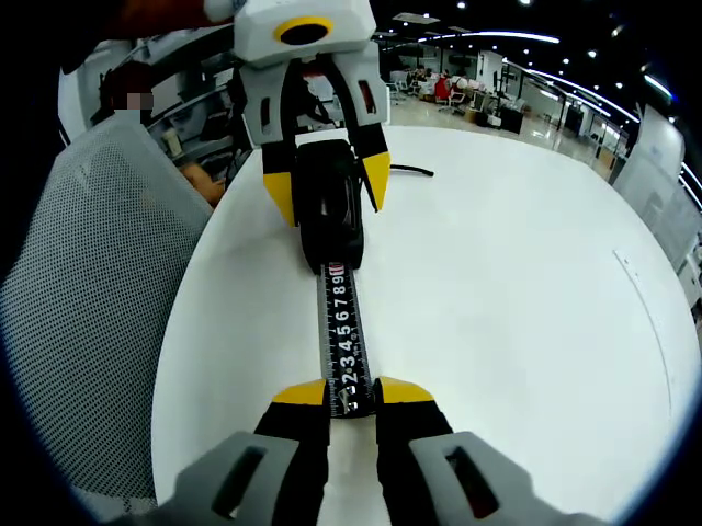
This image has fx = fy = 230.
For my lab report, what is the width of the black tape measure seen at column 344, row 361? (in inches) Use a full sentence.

The real-world width of the black tape measure seen at column 344, row 361 is close to 1 inch.

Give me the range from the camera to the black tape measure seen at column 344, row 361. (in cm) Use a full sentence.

In camera coordinates, the black tape measure seen at column 344, row 361 has a depth of 12 centimetres.

